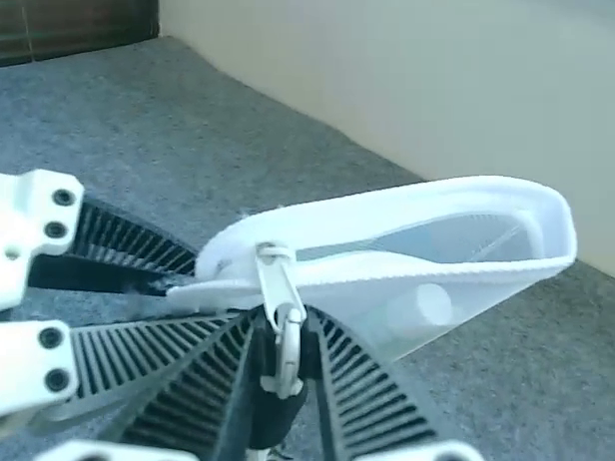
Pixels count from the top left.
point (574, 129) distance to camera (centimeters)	41
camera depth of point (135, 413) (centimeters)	9
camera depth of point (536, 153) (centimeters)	44
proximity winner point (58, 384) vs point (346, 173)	point (58, 384)
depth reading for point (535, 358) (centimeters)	35
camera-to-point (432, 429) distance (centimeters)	8
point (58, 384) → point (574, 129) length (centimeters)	45
